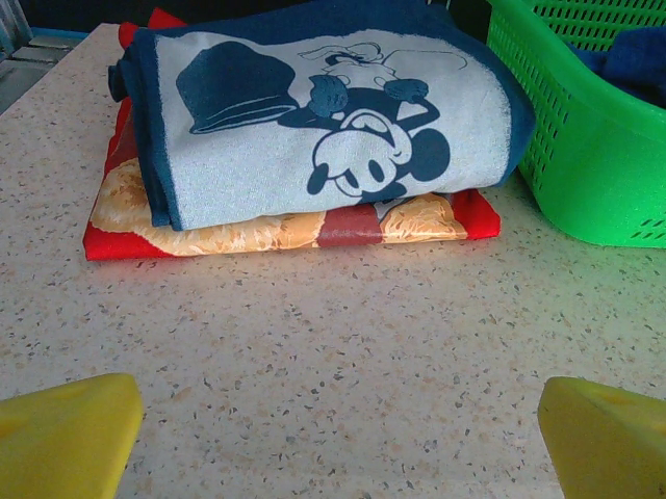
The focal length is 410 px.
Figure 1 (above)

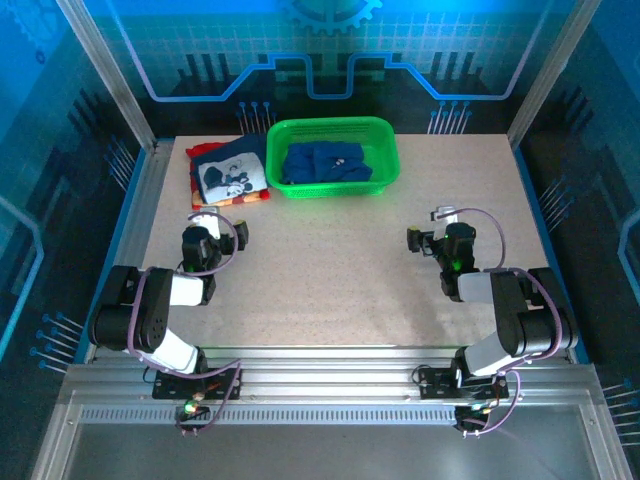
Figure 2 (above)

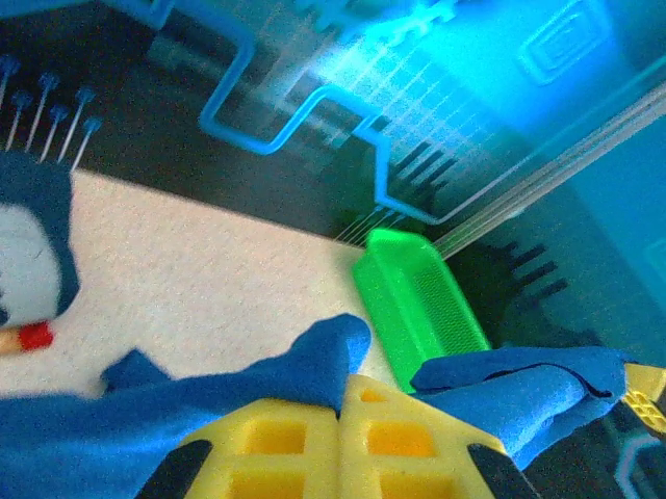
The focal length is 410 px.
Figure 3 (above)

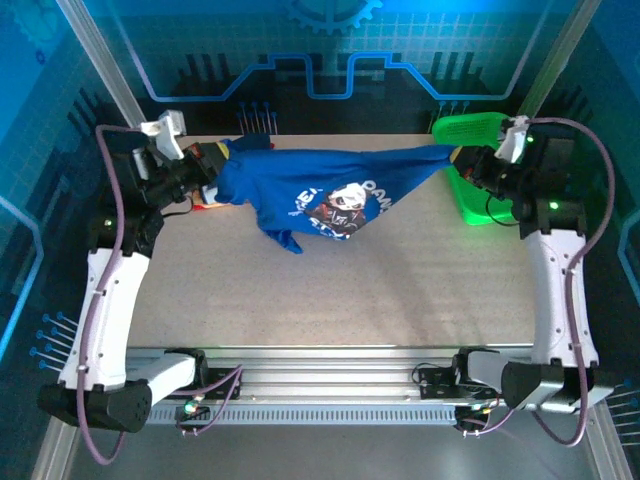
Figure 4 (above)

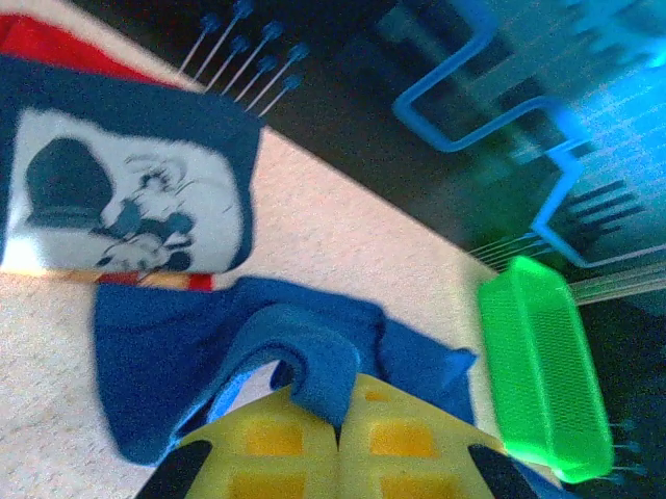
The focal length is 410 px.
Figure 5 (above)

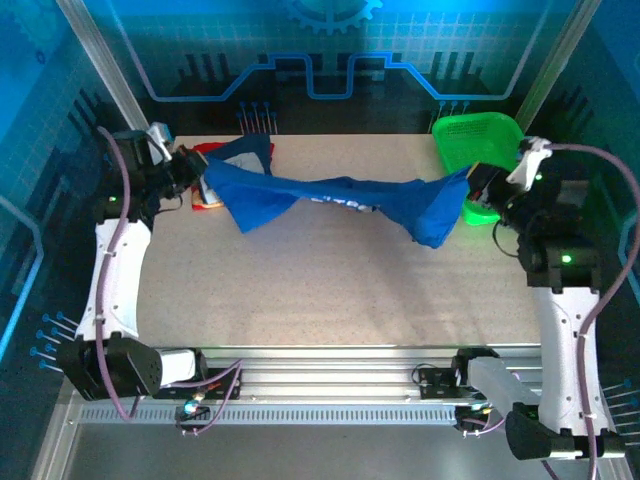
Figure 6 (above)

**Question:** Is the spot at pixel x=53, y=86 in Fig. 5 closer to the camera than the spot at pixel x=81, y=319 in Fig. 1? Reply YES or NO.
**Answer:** NO.

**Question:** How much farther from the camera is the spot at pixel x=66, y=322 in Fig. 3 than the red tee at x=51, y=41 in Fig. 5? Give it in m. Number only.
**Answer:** 0.08

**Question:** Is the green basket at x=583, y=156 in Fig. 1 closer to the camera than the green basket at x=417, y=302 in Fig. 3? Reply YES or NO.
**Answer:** YES.

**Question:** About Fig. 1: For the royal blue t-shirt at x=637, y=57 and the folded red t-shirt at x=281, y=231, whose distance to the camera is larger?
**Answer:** royal blue t-shirt

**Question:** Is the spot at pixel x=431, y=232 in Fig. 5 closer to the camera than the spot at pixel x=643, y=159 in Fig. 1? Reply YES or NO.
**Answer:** NO.

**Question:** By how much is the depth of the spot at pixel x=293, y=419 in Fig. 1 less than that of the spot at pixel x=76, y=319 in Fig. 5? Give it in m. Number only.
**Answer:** 0.18

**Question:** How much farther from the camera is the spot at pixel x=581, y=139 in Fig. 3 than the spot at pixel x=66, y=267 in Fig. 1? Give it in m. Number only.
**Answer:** 0.60

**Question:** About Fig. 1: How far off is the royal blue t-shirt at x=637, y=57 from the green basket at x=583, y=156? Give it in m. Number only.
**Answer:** 0.14

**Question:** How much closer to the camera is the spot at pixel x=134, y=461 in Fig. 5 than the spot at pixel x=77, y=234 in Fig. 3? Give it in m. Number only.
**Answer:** 0.18

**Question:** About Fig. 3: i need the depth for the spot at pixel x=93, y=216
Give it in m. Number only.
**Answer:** 0.54

